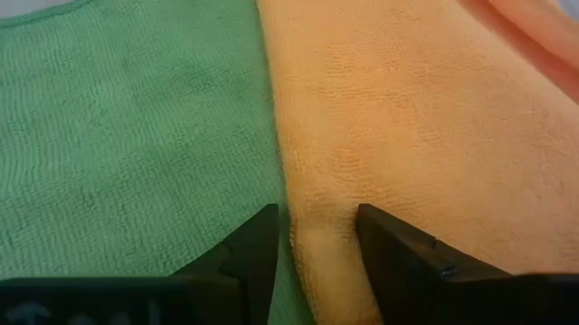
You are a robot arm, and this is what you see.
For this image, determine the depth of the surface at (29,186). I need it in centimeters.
Around 10.6 cm.
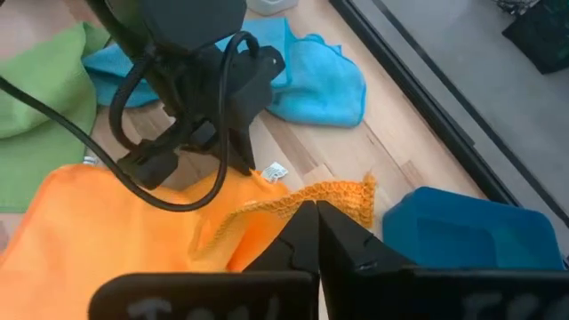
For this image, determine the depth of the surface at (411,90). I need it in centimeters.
Around 43.3 cm.
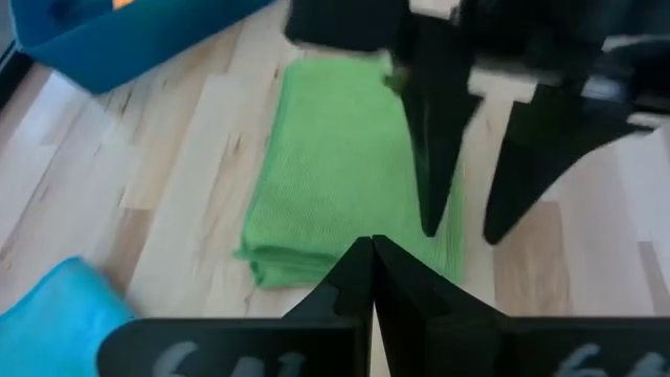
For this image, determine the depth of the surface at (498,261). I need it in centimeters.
Around 22.6 cm.
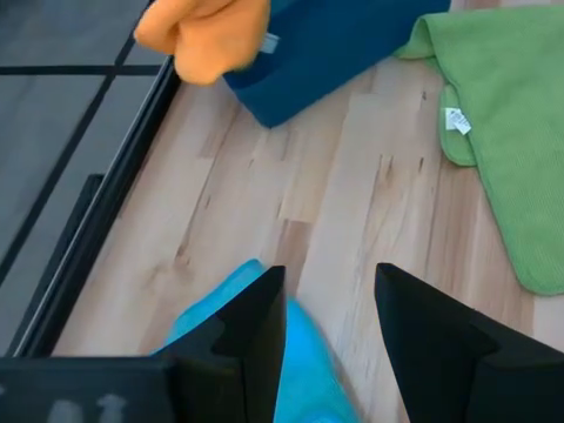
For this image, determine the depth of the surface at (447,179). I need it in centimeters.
Around 32.2 cm.
